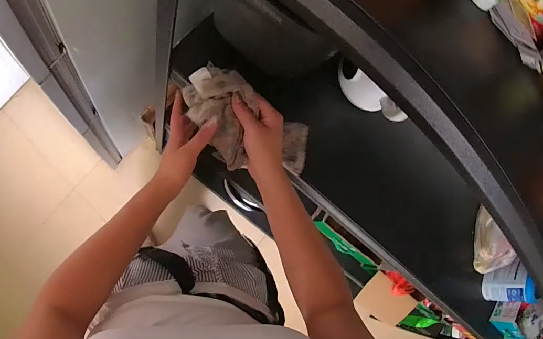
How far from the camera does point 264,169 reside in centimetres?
43.2

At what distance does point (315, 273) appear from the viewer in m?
0.416

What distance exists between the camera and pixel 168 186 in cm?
41.0

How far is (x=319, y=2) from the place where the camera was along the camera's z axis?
0.260 m

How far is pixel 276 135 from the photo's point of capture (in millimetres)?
435

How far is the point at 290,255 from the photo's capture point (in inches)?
17.23

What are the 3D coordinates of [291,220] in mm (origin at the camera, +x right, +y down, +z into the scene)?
(28, 69, 433)

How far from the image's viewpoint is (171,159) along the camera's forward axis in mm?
420

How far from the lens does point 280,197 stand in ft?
1.426

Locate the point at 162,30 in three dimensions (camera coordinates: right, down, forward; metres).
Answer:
(-0.169, -0.218, 0.452)

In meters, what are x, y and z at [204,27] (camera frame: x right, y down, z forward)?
(-0.130, -0.282, 0.588)

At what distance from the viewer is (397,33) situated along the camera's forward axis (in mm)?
315
